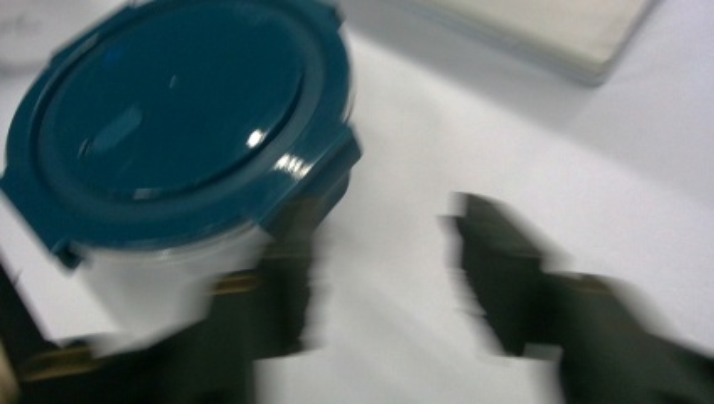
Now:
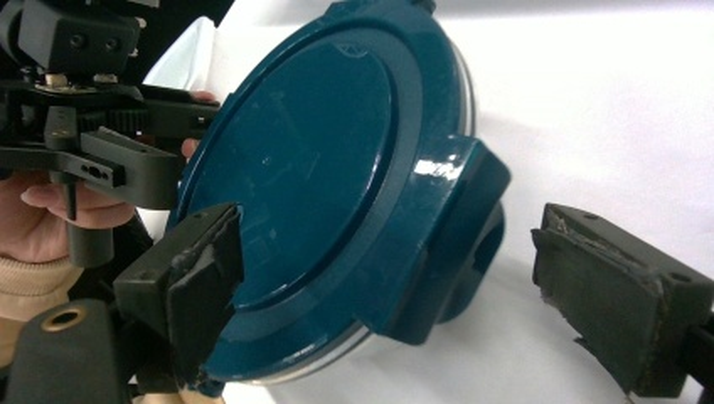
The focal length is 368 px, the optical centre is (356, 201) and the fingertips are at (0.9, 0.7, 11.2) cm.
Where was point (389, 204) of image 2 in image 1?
[279, 151]
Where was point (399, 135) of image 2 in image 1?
[300, 103]
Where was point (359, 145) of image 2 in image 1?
[269, 98]
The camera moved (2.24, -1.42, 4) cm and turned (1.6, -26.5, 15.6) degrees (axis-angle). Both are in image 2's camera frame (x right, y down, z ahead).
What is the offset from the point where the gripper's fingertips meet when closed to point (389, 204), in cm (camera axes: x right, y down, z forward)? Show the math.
In image 1: (279, 151)
Lens distortion: small
Corrected for the turn = (279, 151) rotated by (-1.6, 26.5, -15.6) degrees = (441, 160)
Disparity in x = 441 - 389 = 52 px
Pixels from centre = 441 - 356 = 85 px
Depth = (focal length * move right - pixels from centre * move ahead) / disparity = (368 * 2.24 - 85 * 4) / 52 = (824.32 - 340) / 52 = 484.32 / 52 = 9.3 cm
Right of the camera = (x - centre x) * depth / focal length = (389 - 356) * 9.3 / 368 = 0.8 cm
Down from the camera = (y - centre y) * depth / focal length = (204 - 201) * 9.3 / 368 = 0.1 cm
Offset = (right, down, depth) - fingertips = (0.8, 0.1, 9.3) - (0.9, 0.7, 11.2) = (-0.1, -0.6, -1.9) cm
Between the fingers? maybe
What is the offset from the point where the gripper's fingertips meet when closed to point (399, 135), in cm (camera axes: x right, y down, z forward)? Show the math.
In image 1: (300, 103)
Lens distortion: small
Corrected for the turn = (300, 103) rotated by (-1.6, 26.5, -15.6) degrees = (448, 107)
Disparity in x = 448 - 399 = 49 px
Pixels from centre = 448 - 356 = 92 px
Depth = (focal length * move right - pixels from centre * move ahead) / disparity = (368 * 2.24 - 92 * 4) / 49 = (824.32 - 368) / 49 = 456.32 / 49 = 9.3 cm
Right of the camera = (x - centre x) * depth / focal length = (399 - 356) * 9.3 / 368 = 1.1 cm
Down from the camera = (y - centre y) * depth / focal length = (135 - 201) * 9.3 / 368 = -1.7 cm
Offset = (right, down, depth) - fingertips = (1.1, -1.7, 9.3) - (0.9, 0.7, 11.2) = (0.2, -2.4, -1.9) cm
Between the fingers? no
